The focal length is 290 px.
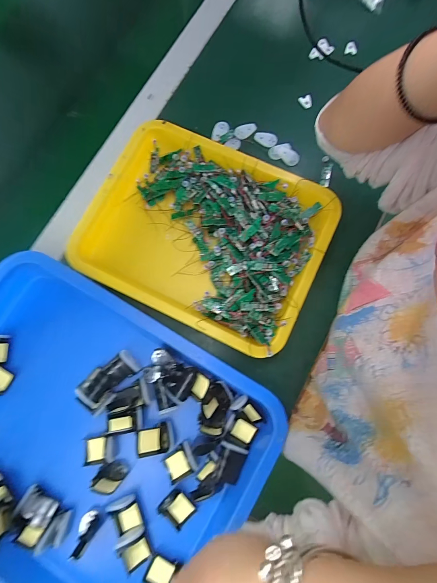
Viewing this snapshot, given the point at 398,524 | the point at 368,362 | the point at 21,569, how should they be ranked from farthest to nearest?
the point at 21,569
the point at 368,362
the point at 398,524

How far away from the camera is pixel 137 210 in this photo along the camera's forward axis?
0.43 meters

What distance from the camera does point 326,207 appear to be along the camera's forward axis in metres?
0.41

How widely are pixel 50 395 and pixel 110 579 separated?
9.46 inches

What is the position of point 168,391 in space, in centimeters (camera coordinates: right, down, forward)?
(-6.4, 12.9, 37.3)

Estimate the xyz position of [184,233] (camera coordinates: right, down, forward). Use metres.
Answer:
(-0.050, -0.087, 0.432)

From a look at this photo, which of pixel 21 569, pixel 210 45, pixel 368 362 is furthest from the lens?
pixel 210 45

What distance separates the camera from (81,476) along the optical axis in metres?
0.38

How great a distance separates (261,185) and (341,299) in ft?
0.66

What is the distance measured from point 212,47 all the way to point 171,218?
330 millimetres

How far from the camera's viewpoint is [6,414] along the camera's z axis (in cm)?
38.7

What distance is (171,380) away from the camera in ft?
1.27

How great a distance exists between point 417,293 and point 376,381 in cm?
9.3

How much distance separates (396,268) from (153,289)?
0.30 m

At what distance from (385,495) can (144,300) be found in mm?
316

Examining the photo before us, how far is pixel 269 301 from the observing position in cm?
38.7

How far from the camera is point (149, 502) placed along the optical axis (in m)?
0.36

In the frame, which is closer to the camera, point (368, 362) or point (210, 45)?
point (368, 362)

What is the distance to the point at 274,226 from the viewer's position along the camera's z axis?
1.354ft

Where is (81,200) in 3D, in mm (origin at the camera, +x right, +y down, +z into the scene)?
(-218, -145, 458)

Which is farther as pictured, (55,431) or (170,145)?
(170,145)

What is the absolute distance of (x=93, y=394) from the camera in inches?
14.54

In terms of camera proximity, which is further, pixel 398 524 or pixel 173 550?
pixel 173 550
